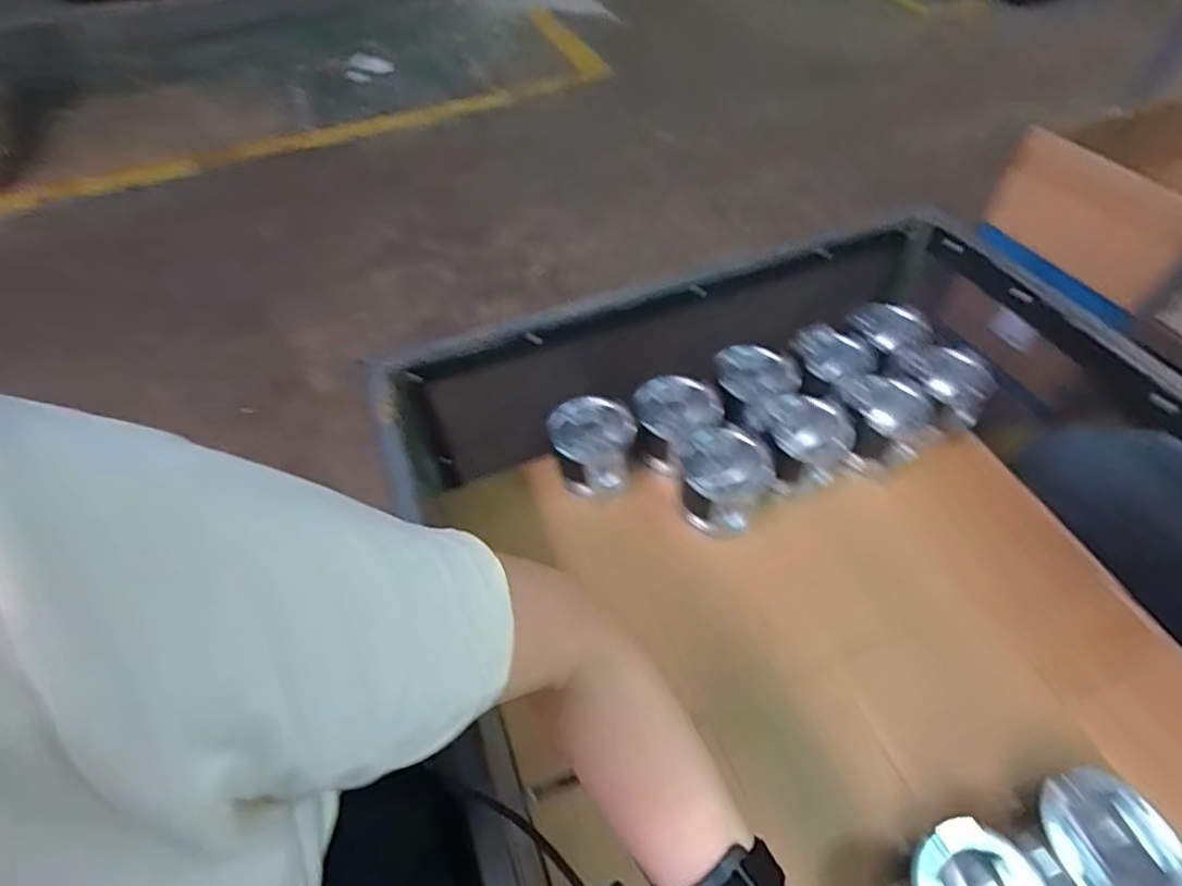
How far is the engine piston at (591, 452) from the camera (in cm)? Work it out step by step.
Endpoints: (591, 395), (591, 497)
Physical size ≈ 12.8 cm
Size in the image = 497 − 395 = 102 px
Focal length ≈ 610 px
Depth = focal length × physical size / size in the image = 610 × 12.8 / 102 = 76.5 cm
